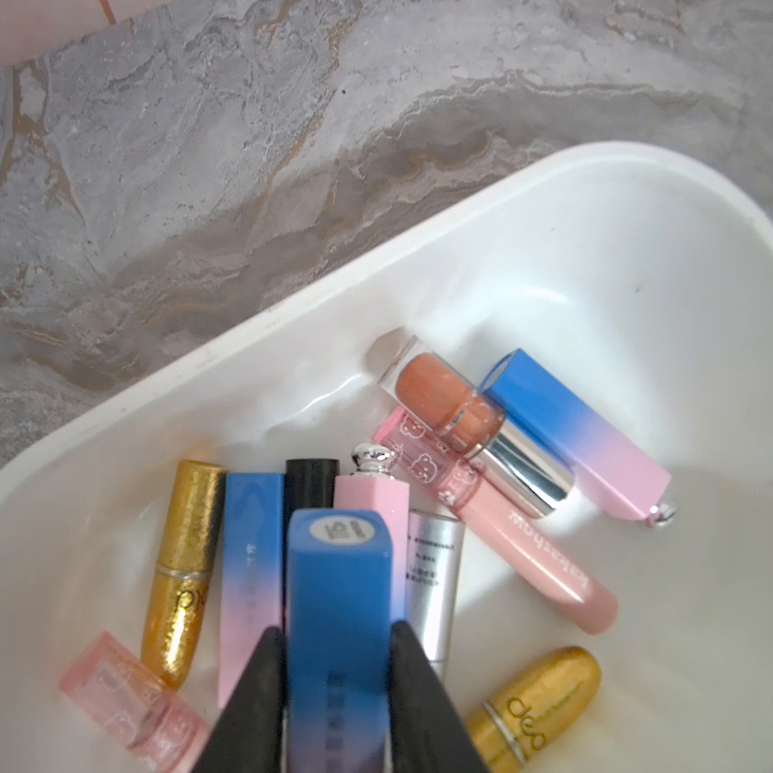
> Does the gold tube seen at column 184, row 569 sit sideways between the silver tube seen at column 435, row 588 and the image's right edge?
no
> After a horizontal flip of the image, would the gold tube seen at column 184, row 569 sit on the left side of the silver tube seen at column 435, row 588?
no
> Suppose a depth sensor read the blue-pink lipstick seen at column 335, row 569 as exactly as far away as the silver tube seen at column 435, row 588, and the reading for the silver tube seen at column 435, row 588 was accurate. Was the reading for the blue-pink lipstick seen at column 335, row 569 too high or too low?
too high
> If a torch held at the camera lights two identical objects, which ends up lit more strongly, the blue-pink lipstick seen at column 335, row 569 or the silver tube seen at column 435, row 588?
the blue-pink lipstick
